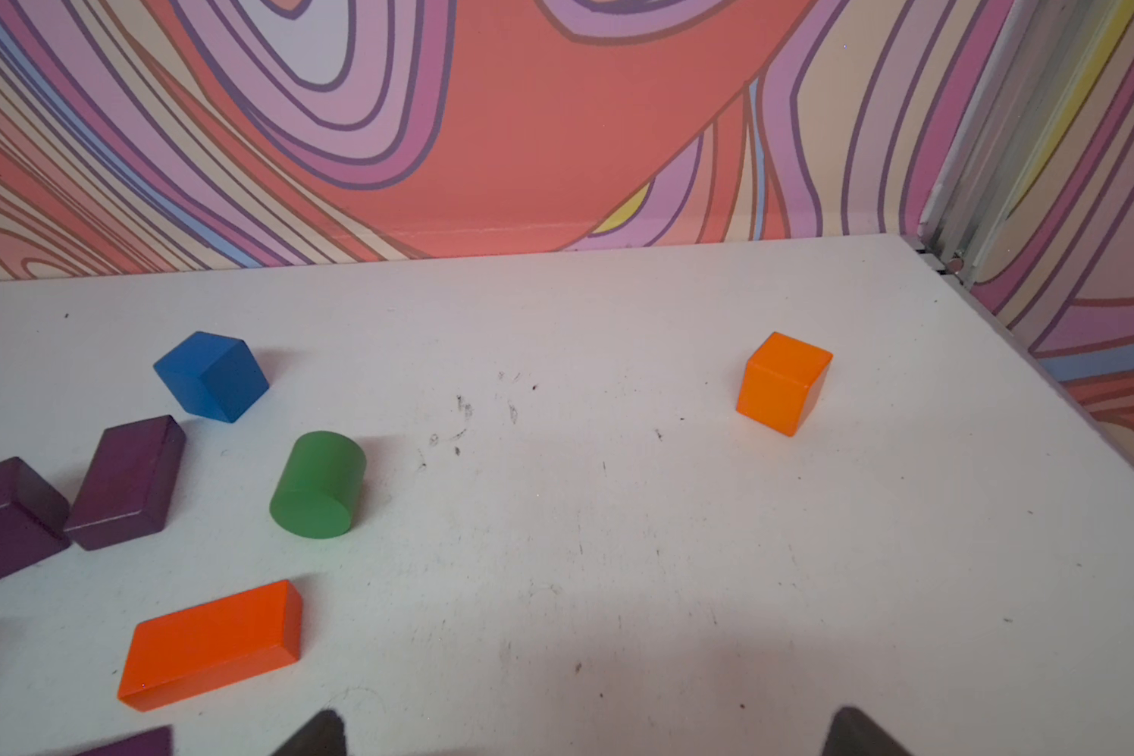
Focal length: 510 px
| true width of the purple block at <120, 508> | 3.8 centimetres |
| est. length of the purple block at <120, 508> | 6.1 centimetres |
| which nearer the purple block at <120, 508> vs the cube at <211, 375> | the purple block |
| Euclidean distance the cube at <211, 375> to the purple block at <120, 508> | 6.9 centimetres |
